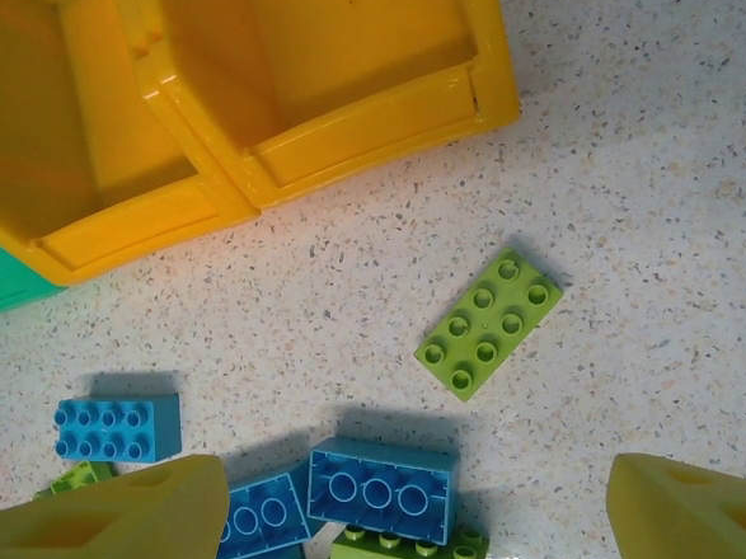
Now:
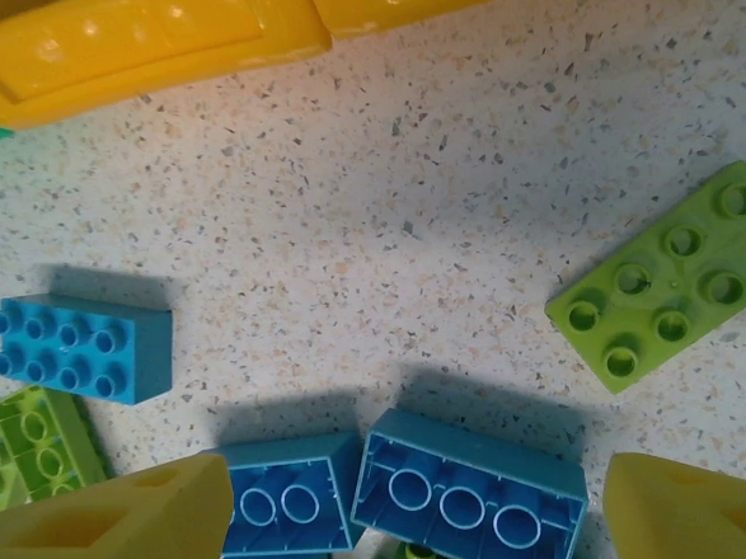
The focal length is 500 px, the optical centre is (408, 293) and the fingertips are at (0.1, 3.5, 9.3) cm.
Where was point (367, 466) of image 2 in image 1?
[314, 475]
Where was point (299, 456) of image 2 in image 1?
[269, 476]
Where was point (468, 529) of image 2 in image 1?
[383, 507]
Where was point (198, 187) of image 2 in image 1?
[190, 306]
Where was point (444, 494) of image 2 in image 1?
[364, 486]
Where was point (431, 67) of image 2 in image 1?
[328, 213]
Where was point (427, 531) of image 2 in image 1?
[358, 516]
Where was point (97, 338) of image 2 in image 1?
[128, 417]
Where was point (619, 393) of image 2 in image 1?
[468, 401]
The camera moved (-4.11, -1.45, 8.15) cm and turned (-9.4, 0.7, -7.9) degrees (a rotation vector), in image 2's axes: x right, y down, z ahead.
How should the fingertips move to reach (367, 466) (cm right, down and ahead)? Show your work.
Match in image 1: (314, 475)
Lens distortion: small
Corrected for the turn = (314, 475) rotated by (9.4, -0.7, 7.9) degrees = (294, 373)
Shift in y = 373 - 466 = -93 px
Pixels from centre = 373 - 293 = 80 px
Depth = (focal length · move down - pixels from centre · move ahead) / shift = (500 · (-1.45) - 80 · 8.15) / (-93) = (-725 - 652) / (-93) = -1377 / (-93) = 14.8 cm
Right of the camera = (x - centre x) · depth / focal length = (367 - 408) · 14.8 / 500 = -1.2 cm
Down from the camera = (y - centre y) · depth / focal length = (466 - 293) · 14.8 / 500 = 5.1 cm
From the fingertips = (right, down, depth) - fingertips = (-1.2, 5.1, 14.8) - (0.1, 3.5, 9.3) = (-1.3, 1.6, 5.5) cm
Between the fingers? no
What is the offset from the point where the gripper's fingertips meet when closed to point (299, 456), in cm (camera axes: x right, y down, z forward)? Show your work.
Match in image 1: (269, 476)
Lens distortion: small
Corrected for the turn = (269, 476) rotated by (9.4, -0.7, 7.9) degrees = (251, 368)
Shift in y = 368 - 456 = -88 px
Pixels from centre = 368 - 293 = 75 px
Depth = (focal length · move down - pixels from centre · move ahead) / shift = (500 · (-1.45) - 75 · 8.15) / (-88) = (-725 - 611.25) / (-88) = -1336.25 / (-88) = 15.2 cm
Right of the camera = (x - centre x) · depth / focal length = (299 - 408) · 15.2 / 500 = -3.3 cm
Down from the camera = (y - centre y) · depth / focal length = (456 - 293) · 15.2 / 500 = 5.0 cm
From the fingertips = (right, down, depth) - fingertips = (-3.3, 5.0, 15.2) - (0.1, 3.5, 9.3) = (-3.4, 1.5, 5.9) cm
Between the fingers? no
